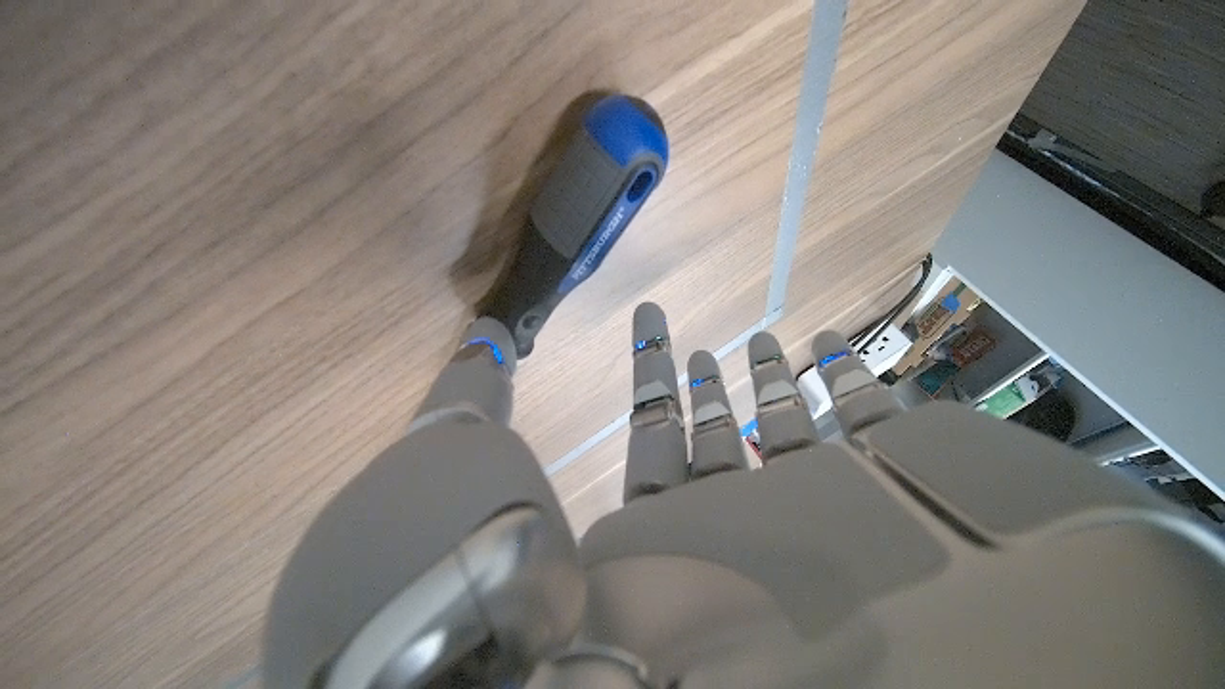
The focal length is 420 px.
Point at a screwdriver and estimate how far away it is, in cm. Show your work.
Position in the image: (605, 175)
Edge pixels: (534, 201), (612, 247)
Apparent size = √((612 − 534)² + (247 − 201)²) = 91 px
True size ≈ 3.3 cm
Distance = focal length × true size ÷ apparent size = 420 × 3.3 ÷ 91 = 15.2 cm
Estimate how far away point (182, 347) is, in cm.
14.4
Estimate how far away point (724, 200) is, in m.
0.23
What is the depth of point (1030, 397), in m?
1.40
